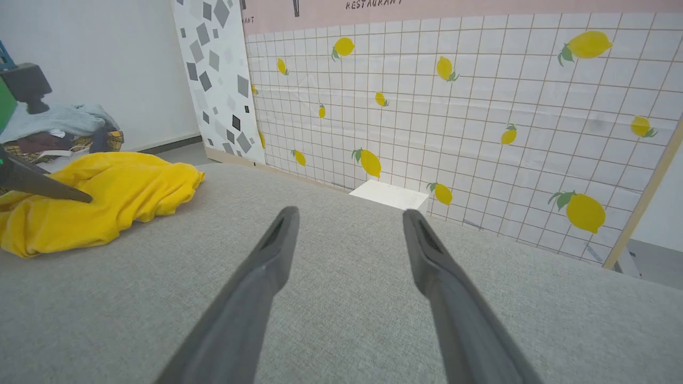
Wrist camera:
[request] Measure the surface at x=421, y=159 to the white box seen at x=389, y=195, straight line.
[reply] Approximately 0.143 metres.
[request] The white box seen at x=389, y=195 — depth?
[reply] Approximately 0.809 metres.
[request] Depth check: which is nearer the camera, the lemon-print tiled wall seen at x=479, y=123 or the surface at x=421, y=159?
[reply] The lemon-print tiled wall seen at x=479, y=123.
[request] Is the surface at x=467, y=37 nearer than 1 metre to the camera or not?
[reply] Yep.
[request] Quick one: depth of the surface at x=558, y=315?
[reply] Approximately 0.179 metres.
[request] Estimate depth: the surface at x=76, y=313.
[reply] Approximately 0.187 metres.
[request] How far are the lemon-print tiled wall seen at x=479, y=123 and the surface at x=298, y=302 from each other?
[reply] Approximately 0.643 metres.
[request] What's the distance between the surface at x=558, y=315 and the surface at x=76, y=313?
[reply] Approximately 0.353 metres.
